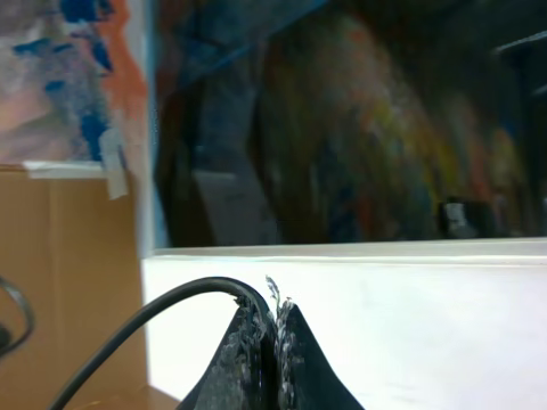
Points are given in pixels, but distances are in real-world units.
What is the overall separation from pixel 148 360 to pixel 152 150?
0.611 m

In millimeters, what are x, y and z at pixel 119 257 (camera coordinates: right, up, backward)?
(-427, -146, -1006)

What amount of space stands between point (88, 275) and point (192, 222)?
29.8cm

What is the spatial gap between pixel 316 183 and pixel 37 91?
1.123m

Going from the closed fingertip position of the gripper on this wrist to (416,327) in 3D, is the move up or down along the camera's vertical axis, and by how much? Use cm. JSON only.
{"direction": "down", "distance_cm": 13.1}

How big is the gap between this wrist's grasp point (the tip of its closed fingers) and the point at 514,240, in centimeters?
47.4

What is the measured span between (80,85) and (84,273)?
1.673 feet

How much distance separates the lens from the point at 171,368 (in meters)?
0.943

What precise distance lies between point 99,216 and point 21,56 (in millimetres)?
445

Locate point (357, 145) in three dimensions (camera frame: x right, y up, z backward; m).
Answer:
(0.411, 0.295, -1.836)

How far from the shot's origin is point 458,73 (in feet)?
4.917

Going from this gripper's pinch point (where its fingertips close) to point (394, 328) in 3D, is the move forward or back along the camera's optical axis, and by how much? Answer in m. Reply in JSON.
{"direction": "forward", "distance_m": 0.431}

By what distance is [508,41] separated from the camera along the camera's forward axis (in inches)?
53.16

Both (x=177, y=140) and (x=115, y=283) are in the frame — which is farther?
(x=177, y=140)

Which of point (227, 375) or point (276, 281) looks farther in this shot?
point (276, 281)

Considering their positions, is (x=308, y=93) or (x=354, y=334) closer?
(x=354, y=334)

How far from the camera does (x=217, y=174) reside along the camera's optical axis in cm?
103.7

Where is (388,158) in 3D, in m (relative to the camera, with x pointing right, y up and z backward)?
(0.539, 0.218, -1.761)

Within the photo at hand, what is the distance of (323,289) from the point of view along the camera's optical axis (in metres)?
0.613

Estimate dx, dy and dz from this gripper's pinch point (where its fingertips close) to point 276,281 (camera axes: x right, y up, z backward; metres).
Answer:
(0.008, -0.108, -0.592)

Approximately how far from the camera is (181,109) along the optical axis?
1146 millimetres

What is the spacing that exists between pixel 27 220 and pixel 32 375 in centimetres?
35.8

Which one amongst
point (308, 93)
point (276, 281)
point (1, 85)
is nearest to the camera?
point (276, 281)

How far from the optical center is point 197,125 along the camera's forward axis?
1.149 m

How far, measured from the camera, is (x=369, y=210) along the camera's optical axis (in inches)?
74.07

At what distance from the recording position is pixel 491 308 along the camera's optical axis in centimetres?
44.4

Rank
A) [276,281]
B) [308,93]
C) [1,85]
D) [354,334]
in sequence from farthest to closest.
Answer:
[308,93]
[1,85]
[276,281]
[354,334]
